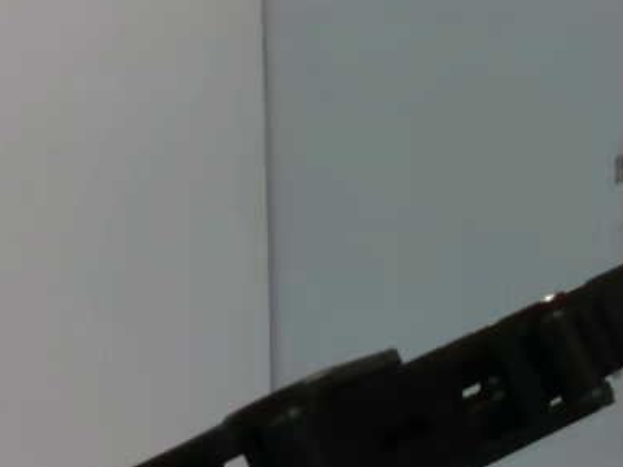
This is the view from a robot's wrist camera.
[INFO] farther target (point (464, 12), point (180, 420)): Point (180, 420)
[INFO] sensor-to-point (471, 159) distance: 24.0 inches
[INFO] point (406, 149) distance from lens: 26.0 inches
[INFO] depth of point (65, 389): 27.5 inches
